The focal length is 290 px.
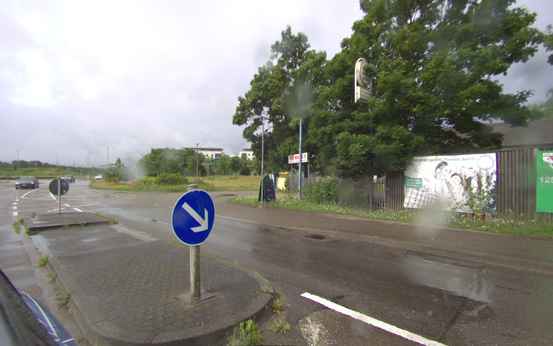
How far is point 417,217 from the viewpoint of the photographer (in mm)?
8286

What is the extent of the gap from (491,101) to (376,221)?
252 inches

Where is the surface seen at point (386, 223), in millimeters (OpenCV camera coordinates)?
(3191, 1399, 8054)

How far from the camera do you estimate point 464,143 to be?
1019 centimetres

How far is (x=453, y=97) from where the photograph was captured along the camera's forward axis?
851cm

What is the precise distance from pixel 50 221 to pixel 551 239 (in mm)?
12844

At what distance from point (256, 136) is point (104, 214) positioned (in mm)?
11434

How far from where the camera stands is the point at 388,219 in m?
8.46

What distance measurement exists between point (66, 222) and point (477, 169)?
1182 cm

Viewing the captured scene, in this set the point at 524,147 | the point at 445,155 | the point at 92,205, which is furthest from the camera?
the point at 92,205

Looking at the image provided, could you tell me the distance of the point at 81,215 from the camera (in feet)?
33.9

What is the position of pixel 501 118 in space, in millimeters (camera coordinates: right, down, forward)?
(7341, -1658, 9225)

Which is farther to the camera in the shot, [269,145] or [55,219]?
[269,145]

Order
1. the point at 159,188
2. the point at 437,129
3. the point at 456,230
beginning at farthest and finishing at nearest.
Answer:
1. the point at 159,188
2. the point at 437,129
3. the point at 456,230

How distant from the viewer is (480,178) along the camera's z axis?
8161mm

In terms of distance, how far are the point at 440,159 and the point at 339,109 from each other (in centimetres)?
404

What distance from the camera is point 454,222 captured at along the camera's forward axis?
7586 mm

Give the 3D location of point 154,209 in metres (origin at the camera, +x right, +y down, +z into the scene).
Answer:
(-5.50, 1.69, 13.38)

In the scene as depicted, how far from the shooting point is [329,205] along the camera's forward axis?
12275 millimetres

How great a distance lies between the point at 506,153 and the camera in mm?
7734

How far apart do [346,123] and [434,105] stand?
288 centimetres

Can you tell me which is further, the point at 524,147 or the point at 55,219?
the point at 55,219

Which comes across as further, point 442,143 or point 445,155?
point 442,143
